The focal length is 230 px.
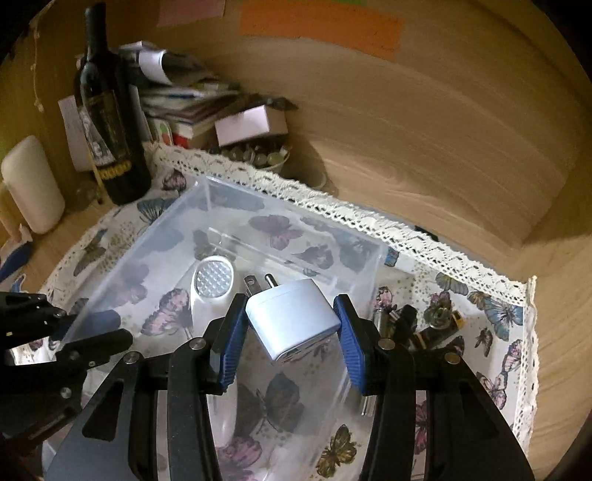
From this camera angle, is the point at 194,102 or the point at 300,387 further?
the point at 194,102

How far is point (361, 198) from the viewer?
32.9 cm

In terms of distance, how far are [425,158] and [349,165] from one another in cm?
10.9

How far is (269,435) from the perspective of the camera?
126 millimetres

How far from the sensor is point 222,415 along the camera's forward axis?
11.5 centimetres

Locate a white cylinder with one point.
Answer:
(33, 185)

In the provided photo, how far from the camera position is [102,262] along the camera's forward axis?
18.8cm

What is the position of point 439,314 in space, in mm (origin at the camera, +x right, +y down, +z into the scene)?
(148, 68, 185)

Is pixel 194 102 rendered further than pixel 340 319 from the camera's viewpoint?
Yes

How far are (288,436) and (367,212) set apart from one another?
0.236 meters

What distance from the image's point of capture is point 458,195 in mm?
256

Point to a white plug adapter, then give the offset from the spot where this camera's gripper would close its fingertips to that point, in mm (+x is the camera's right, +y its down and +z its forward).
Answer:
(292,318), offset (0, -7, -39)

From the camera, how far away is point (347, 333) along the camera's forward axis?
0.287 feet

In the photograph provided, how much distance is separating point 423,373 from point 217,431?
0.137 m

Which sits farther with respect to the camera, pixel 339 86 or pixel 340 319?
pixel 339 86

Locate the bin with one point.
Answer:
[296,225]

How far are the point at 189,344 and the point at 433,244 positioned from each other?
0.888ft

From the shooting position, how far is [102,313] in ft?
0.367

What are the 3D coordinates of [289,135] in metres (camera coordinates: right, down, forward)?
(-0.001, -0.158, 0.300)

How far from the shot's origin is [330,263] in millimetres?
198
